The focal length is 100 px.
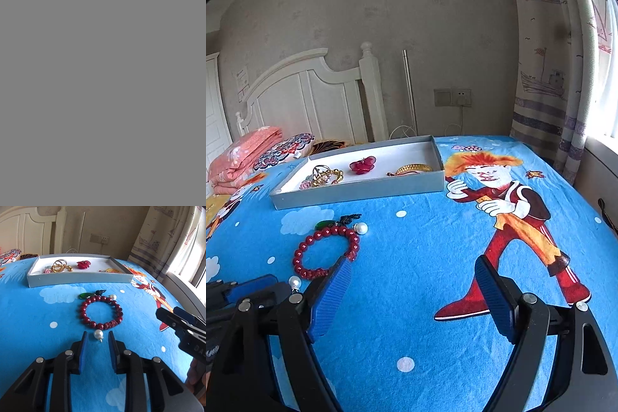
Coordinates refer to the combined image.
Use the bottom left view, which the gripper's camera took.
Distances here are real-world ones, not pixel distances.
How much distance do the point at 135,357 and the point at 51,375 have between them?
0.317 ft

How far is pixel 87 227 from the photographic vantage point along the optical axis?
2.117 ft

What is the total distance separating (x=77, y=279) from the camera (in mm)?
218

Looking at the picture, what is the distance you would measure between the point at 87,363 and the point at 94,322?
2.43 inches

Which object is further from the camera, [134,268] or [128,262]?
[128,262]

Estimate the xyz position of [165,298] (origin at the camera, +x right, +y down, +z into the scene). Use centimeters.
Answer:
(23.2, -3.9, 30.4)

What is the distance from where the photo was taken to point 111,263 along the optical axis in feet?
1.20

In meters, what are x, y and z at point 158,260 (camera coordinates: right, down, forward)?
(0.388, -0.330, 0.531)

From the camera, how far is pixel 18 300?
14.3 centimetres

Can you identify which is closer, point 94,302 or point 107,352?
point 107,352

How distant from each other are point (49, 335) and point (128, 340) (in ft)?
0.40

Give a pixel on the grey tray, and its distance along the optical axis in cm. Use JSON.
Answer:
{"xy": [79, 280], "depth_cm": 22.1}

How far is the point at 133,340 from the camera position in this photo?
0.15 m

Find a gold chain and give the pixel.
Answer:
[60, 267]

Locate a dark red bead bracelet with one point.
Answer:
[101, 312]

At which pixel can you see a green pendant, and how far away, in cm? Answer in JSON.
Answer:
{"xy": [85, 295], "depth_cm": 19.0}

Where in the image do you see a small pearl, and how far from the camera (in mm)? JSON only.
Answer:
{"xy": [113, 296], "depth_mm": 203}

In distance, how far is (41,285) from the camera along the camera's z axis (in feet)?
0.61

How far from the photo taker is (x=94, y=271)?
0.954ft

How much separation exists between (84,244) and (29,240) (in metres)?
0.58

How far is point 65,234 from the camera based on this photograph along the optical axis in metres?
0.66

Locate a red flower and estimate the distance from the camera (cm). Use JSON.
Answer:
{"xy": [83, 264], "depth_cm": 27.0}

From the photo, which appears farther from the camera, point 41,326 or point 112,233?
point 112,233
